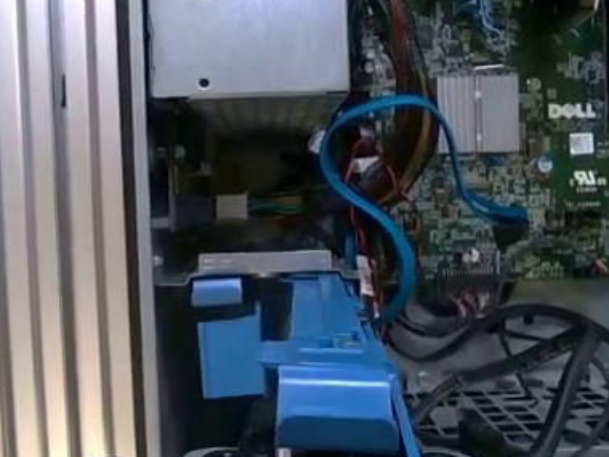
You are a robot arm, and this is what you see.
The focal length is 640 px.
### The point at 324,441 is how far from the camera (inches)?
4.3 inches.

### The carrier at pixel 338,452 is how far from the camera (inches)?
4.4 inches.

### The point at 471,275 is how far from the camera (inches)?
13.8 inches.

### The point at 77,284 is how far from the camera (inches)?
14.1 inches.

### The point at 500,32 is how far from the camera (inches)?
13.7 inches.

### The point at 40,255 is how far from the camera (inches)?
14.0 inches.

